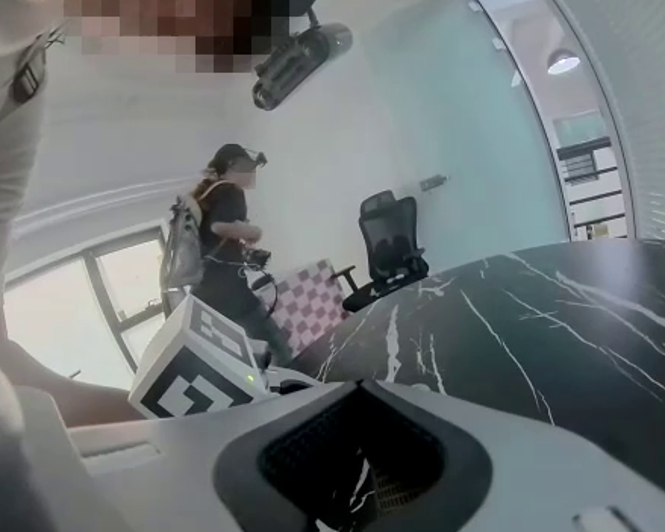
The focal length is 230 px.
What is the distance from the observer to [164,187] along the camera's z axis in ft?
6.992

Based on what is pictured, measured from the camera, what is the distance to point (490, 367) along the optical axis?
0.669ft

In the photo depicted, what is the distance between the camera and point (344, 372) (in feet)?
1.078

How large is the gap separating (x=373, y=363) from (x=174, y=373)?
10.60 inches

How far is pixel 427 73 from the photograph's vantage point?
125.3 centimetres

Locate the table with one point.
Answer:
(608, 328)

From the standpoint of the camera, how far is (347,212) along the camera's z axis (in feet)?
6.714

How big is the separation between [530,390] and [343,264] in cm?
211.9

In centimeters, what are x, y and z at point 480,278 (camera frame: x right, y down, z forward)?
(31.6, 2.5, 42.6)

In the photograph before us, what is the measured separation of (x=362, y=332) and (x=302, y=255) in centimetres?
221.3

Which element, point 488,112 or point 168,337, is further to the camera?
point 488,112

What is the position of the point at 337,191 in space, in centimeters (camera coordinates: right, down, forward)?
(3.3, -67.9, 204.3)

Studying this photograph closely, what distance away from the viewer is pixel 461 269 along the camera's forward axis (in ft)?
1.723

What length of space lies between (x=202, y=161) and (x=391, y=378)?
10.614 feet

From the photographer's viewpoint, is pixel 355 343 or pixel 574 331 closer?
pixel 574 331

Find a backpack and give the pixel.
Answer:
[184, 247]

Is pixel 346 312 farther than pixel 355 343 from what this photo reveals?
Yes

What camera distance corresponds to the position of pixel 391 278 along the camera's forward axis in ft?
5.624

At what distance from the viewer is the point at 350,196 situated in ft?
6.465
